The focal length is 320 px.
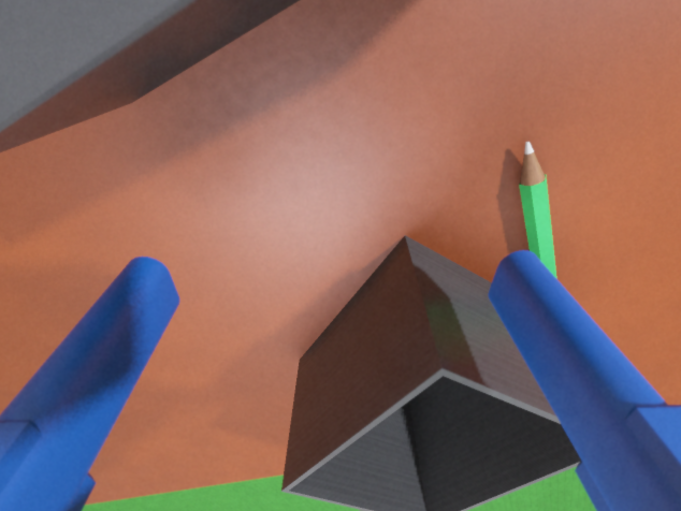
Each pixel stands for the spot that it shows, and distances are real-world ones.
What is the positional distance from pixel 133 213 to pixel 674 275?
27.1cm

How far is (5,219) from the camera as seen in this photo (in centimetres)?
15.3

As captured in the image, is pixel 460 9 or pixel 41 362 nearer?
pixel 460 9

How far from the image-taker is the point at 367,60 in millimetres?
113

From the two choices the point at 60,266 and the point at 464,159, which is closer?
the point at 464,159

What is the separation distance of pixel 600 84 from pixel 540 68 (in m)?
0.024

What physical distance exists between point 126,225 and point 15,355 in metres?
0.152

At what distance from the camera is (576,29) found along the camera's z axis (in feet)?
0.352

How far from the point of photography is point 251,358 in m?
0.212

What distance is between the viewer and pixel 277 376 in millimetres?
224

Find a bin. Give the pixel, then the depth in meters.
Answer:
[439,428], 0.199 meters

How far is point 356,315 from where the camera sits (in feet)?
0.540

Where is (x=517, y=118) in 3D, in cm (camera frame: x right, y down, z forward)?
(6.8, -5.2, 12.4)

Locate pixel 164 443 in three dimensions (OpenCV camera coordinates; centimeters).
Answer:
(-15.6, 16.8, 28.6)

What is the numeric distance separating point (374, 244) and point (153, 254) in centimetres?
11.2

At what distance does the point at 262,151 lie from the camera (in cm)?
13.2

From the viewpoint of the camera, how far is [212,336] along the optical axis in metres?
0.200

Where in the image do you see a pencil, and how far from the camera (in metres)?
(537,209), 0.136 metres

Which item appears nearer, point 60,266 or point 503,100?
point 503,100
